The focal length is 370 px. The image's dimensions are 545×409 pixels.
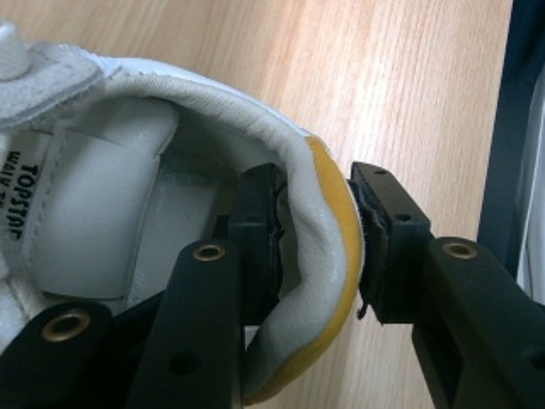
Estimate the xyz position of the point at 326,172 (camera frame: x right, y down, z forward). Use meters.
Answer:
(0.012, -0.007, 0.085)

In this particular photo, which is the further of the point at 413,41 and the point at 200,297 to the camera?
the point at 413,41

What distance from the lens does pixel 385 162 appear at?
13.7 centimetres

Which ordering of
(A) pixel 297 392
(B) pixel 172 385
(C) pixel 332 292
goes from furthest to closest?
1. (A) pixel 297 392
2. (C) pixel 332 292
3. (B) pixel 172 385

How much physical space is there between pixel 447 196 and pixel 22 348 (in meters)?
0.134

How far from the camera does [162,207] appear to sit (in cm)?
13.2

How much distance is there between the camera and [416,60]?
5.57 inches

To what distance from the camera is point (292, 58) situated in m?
0.137

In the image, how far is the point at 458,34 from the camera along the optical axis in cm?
14.4

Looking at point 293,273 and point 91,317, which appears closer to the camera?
point 91,317

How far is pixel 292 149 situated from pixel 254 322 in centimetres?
4.1

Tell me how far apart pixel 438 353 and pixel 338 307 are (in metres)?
0.022

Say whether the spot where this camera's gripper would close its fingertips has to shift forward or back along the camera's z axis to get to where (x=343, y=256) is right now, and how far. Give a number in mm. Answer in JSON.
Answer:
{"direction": "back", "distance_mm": 33}

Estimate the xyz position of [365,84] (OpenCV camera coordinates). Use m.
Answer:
(0.035, -0.046, 0.139)

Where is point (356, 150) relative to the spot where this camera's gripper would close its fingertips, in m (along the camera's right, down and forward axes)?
(0.016, -0.022, 0.025)

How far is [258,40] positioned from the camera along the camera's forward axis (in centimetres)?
13.7

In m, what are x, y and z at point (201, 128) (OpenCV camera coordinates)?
(-0.020, -0.022, 0.106)

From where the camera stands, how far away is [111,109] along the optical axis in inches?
3.58

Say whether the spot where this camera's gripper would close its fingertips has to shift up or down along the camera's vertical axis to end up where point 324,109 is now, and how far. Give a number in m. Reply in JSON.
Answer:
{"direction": "up", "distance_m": 0.037}

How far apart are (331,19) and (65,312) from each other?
13.1cm

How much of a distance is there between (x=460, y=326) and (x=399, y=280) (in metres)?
0.022

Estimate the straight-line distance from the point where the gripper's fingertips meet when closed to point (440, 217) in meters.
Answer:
0.055

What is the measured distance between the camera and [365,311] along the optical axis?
0.128m

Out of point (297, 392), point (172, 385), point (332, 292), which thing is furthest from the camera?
point (297, 392)

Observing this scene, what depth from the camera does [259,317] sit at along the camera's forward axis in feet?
0.272

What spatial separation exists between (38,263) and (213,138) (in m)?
0.055

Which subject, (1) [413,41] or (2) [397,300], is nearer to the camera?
(2) [397,300]
